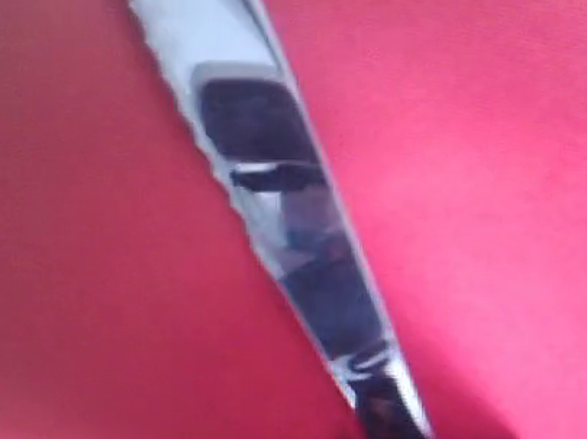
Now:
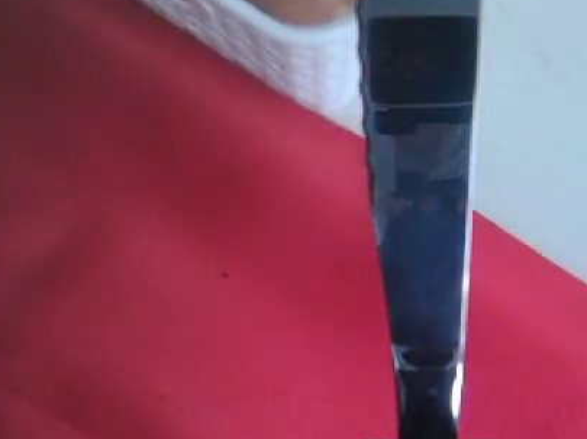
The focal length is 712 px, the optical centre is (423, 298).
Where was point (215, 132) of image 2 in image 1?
out of view
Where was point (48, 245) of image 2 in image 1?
out of view
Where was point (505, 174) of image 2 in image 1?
out of view
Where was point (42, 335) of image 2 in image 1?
out of view
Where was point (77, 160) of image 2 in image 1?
out of view
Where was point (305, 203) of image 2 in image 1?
out of view
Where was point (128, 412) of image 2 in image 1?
out of view
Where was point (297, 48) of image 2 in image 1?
out of view
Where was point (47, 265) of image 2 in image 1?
out of view
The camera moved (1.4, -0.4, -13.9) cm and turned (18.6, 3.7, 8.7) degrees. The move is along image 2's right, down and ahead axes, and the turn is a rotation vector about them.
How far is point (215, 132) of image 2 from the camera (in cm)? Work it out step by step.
Match in image 1: out of view, so can't triangulate
Depth ≈ 22.6 cm
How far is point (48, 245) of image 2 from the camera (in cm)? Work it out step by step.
Match in image 1: out of view, so can't triangulate
Depth ≈ 22.5 cm
